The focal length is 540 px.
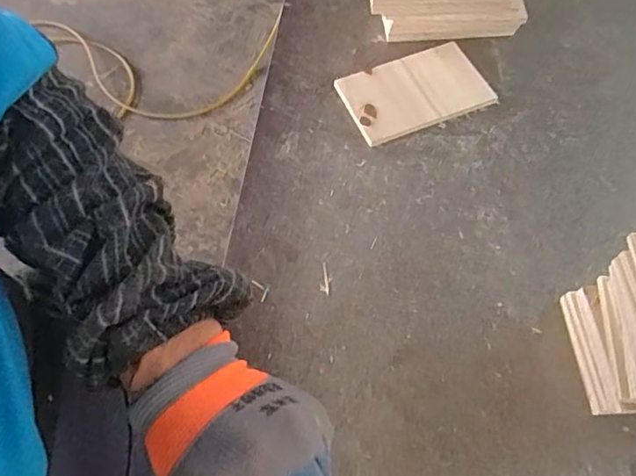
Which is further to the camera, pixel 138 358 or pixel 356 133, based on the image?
pixel 356 133

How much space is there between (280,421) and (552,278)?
41.2 centimetres

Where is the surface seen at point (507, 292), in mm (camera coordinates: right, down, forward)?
(203, 58, 580)

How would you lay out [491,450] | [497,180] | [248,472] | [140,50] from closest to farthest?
[248,472] < [491,450] < [497,180] < [140,50]

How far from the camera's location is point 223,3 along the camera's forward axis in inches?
75.52

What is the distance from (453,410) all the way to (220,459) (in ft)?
1.034

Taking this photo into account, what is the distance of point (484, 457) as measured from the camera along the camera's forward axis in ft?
1.663

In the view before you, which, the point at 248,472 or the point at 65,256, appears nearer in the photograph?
the point at 248,472

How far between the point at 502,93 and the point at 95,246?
0.579 metres

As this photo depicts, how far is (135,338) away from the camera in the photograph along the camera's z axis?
1.031ft

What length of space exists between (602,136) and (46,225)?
0.653 metres

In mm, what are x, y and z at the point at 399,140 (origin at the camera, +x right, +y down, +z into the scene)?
(103, -123, 672)

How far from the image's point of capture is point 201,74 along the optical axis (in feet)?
5.730

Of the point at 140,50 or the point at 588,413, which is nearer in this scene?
the point at 588,413

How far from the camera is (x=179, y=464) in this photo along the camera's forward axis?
0.285m

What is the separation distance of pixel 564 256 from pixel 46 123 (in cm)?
53.0

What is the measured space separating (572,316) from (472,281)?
0.338ft

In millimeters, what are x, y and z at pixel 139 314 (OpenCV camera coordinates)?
(-102, 43, 312)

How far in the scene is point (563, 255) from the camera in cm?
60.4

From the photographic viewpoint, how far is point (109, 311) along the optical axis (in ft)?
1.002

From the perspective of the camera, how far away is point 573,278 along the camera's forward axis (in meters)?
0.588

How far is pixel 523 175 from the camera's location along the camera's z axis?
0.653 meters

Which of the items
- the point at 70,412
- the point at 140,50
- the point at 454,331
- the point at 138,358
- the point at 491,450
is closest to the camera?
the point at 138,358
